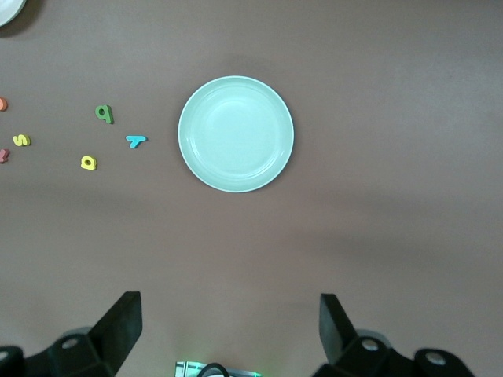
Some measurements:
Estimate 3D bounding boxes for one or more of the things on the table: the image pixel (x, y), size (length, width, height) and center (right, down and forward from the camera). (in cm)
turquoise plate: [236, 133]; [19.5, 19.5, 2.0]; [-2.7, -9.2, 53.8] cm

